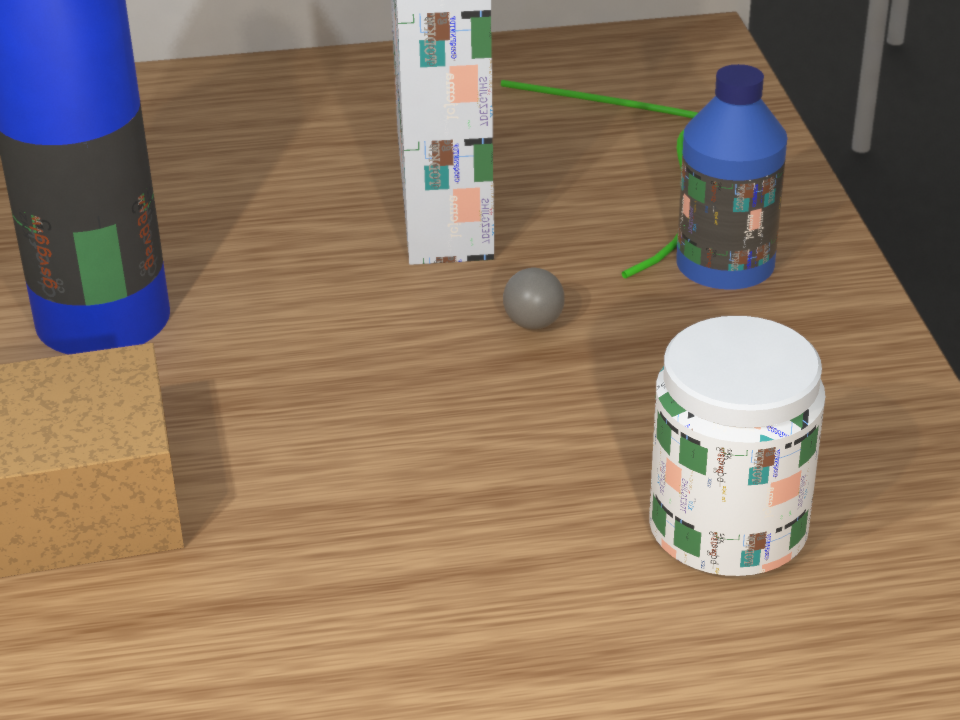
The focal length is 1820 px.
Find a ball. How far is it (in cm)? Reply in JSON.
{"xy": [533, 298], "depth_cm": 115.1}
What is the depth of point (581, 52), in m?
1.49
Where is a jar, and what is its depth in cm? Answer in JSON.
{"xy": [736, 445], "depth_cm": 92.9}
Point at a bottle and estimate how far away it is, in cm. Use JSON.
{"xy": [731, 185], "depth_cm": 116.3}
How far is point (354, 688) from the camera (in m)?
0.93
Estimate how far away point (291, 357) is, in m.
1.16
